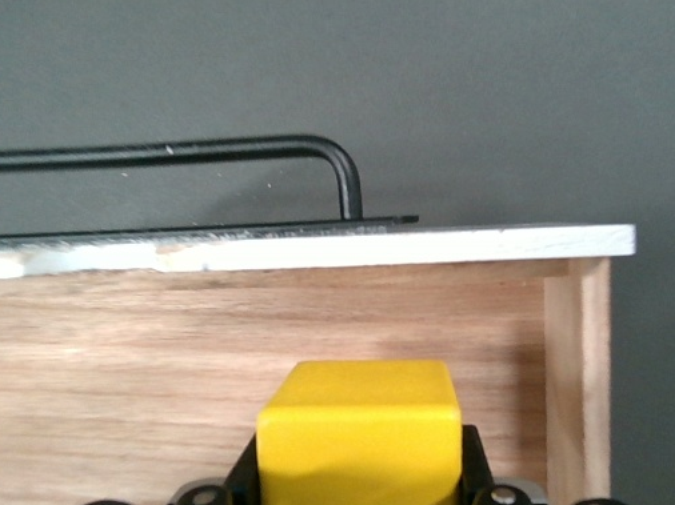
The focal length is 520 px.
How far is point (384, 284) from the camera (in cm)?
21.6
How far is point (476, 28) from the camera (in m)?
0.31
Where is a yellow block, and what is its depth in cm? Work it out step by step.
Position in the image: (358, 437)
Endpoints: (261, 478), (460, 476)
Span in the image = √((460 - 261)² + (478 - 476)²) = 199 px
Physical span ≈ 4.7 cm
Depth = focal length · physical span / span in the image = 520 · 4.7 / 199 = 12.3 cm
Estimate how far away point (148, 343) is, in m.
0.22
